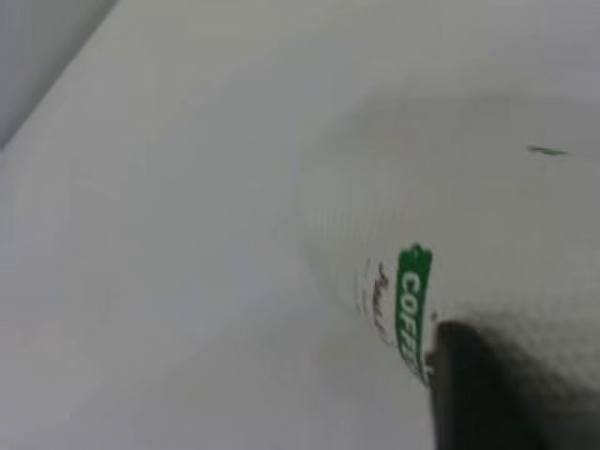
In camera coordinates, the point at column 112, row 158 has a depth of 35.6 centimetres.
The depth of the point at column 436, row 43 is 22.3 centimetres.
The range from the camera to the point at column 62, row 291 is 38.7 centimetres.
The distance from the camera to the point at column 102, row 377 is 35.6 centimetres.
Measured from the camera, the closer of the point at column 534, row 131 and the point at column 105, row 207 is the point at column 534, row 131.
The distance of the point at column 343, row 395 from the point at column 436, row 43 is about 14.8 centimetres.
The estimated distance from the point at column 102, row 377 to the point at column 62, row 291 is 7.0 centimetres.
